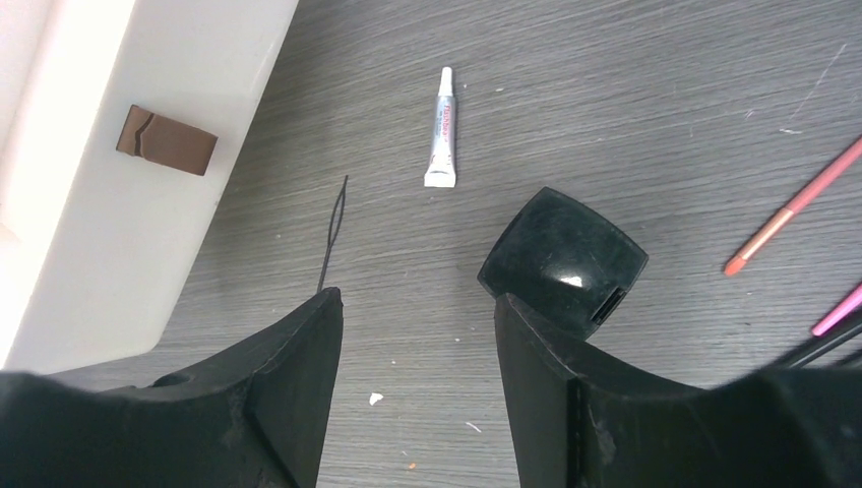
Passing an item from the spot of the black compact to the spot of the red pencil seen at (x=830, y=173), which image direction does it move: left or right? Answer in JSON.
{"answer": "right"}
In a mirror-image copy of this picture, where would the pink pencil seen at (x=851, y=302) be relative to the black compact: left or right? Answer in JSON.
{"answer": "left"}
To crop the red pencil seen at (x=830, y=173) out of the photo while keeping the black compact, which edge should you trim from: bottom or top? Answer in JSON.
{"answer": "top"}
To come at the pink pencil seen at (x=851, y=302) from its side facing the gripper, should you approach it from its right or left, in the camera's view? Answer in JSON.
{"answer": "left"}
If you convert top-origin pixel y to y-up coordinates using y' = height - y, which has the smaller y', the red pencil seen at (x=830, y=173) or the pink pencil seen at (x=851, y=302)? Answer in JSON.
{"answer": "the pink pencil"}
